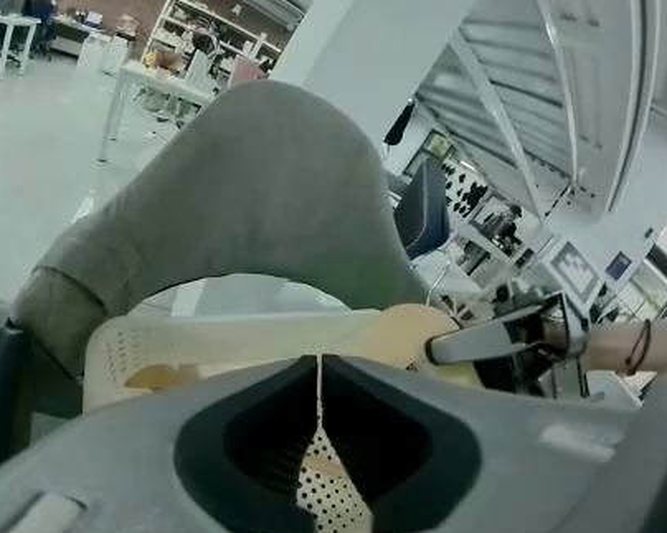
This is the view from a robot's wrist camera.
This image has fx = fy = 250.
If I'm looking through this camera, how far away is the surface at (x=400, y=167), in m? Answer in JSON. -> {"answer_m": 5.158}
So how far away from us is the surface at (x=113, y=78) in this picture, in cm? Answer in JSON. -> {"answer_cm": 270.7}
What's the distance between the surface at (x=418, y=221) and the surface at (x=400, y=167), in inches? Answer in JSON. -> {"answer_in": 206.3}
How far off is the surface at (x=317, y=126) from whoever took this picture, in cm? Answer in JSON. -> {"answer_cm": 30.0}
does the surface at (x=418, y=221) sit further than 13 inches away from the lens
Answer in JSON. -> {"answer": true}
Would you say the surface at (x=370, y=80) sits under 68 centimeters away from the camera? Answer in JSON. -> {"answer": true}
